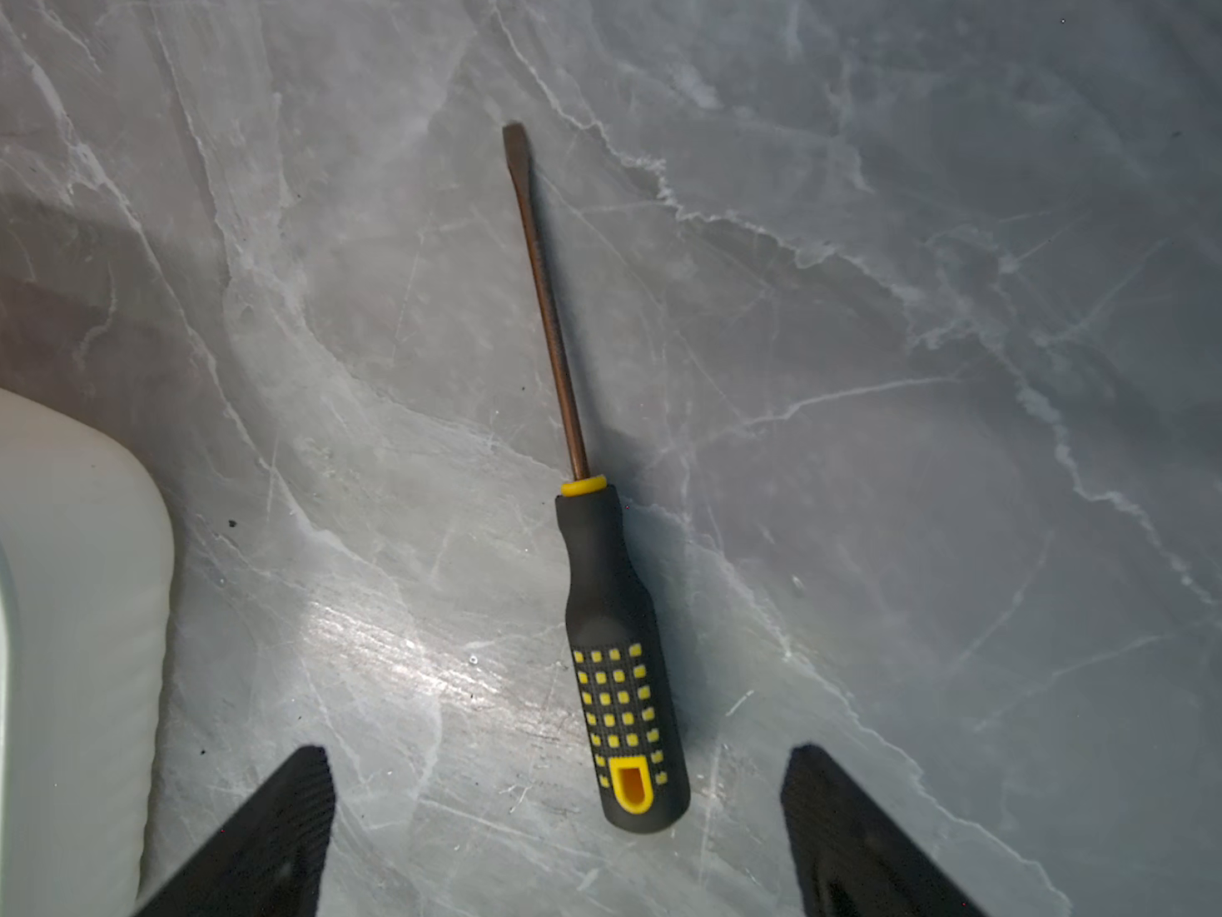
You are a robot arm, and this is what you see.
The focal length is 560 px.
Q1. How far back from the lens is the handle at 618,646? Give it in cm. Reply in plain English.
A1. Depth: 15.2 cm.

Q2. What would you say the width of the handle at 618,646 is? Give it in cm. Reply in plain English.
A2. Approximately 2.5 cm.

